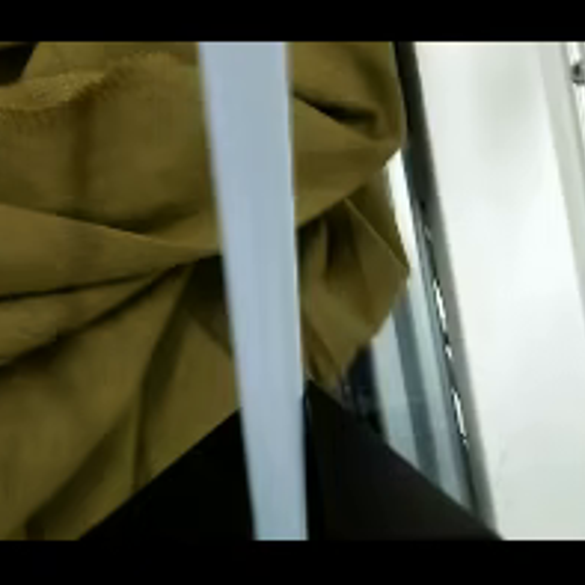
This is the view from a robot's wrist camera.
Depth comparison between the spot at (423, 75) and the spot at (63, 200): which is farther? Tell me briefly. The spot at (423, 75) sits farther back.
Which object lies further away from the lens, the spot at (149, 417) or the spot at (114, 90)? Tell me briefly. It's the spot at (149, 417).
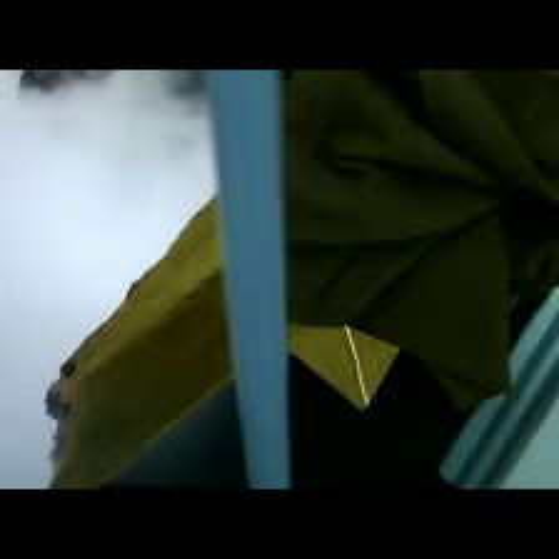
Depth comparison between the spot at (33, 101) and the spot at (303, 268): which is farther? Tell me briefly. The spot at (33, 101) sits farther back.
